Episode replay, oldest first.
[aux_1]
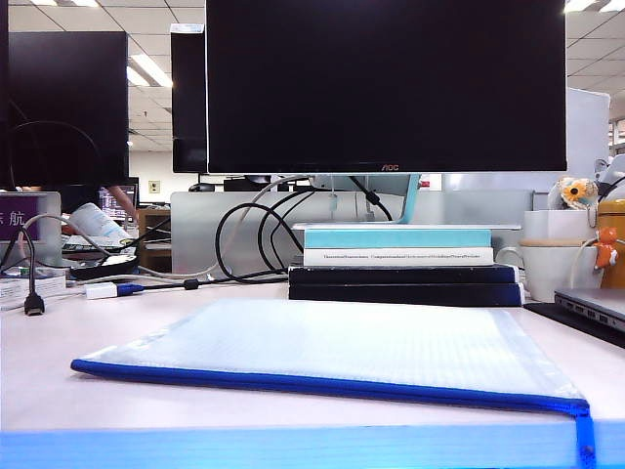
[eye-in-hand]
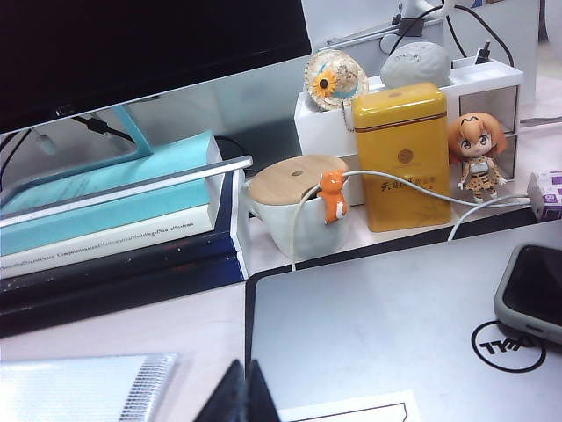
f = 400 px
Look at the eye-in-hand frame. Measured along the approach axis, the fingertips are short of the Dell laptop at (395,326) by five inches.
